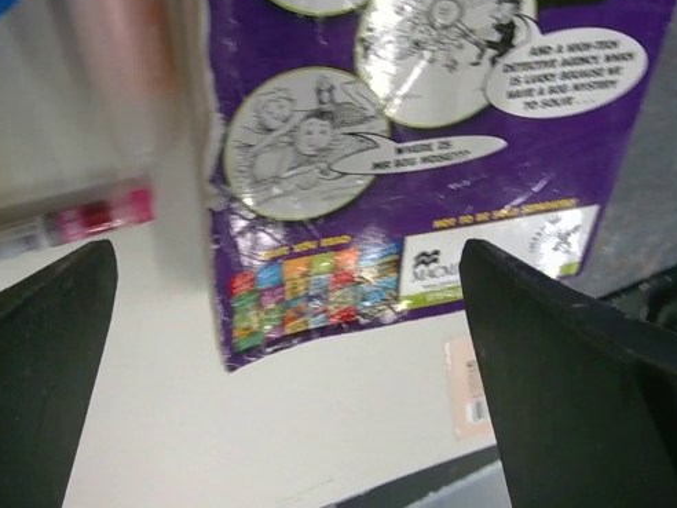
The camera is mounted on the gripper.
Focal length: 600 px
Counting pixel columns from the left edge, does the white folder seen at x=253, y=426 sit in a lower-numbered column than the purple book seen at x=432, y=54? yes
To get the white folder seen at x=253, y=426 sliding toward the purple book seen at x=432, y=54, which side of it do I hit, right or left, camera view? left
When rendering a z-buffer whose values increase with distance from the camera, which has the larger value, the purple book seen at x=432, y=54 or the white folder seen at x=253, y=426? the white folder
